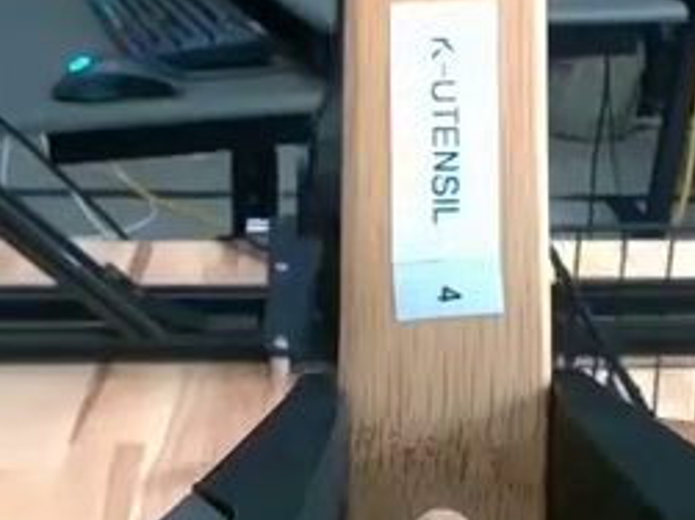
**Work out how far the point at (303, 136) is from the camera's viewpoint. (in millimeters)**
The camera is 952 mm from the point at (303, 136).

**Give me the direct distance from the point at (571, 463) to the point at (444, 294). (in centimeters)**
Looks like 2.1 cm.

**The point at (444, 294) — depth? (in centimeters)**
9.4 cm.

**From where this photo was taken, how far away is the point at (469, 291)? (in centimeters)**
9.4 cm.

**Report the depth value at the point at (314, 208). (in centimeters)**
57.2 cm.

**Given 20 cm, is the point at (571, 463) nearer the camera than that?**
yep

